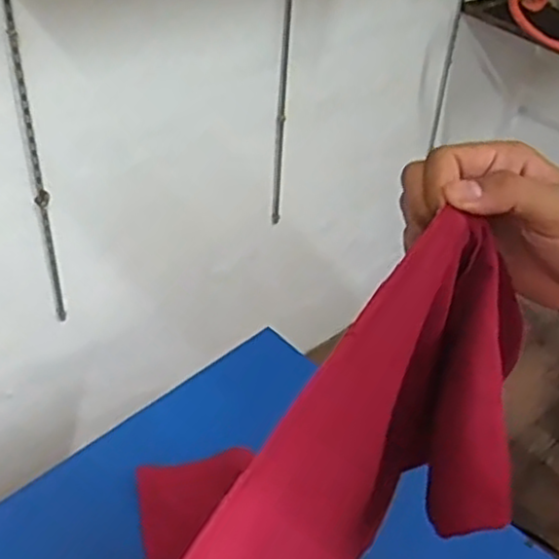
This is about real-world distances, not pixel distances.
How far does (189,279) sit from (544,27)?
3.013ft

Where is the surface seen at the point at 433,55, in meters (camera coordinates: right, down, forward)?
(0.360, -0.523, 1.618)

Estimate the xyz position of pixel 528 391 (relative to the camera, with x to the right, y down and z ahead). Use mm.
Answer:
(686, 304, 2033)

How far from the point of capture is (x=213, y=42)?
125.0 cm

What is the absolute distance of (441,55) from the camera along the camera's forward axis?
164.5 centimetres

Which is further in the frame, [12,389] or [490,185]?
[12,389]

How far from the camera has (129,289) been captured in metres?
1.537

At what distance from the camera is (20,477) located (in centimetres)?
151.3

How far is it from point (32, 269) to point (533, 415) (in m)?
1.441

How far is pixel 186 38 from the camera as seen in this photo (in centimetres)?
122.3

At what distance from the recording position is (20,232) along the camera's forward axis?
1.186 m

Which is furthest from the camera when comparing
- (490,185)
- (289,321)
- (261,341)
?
(289,321)

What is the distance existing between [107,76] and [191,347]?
714 millimetres

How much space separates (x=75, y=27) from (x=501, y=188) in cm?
87.9

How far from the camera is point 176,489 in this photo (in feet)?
2.659

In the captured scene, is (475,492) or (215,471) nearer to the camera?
(475,492)

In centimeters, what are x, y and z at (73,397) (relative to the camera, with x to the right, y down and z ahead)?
(-42.4, 23.8, 153.2)

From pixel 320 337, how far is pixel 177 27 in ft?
3.086

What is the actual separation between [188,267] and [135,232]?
0.530ft

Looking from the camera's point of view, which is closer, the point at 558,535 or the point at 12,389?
the point at 12,389

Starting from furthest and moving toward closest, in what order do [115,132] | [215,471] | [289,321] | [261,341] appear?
[289,321]
[115,132]
[261,341]
[215,471]

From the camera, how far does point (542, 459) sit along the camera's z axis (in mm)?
1800

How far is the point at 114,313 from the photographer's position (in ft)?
5.069
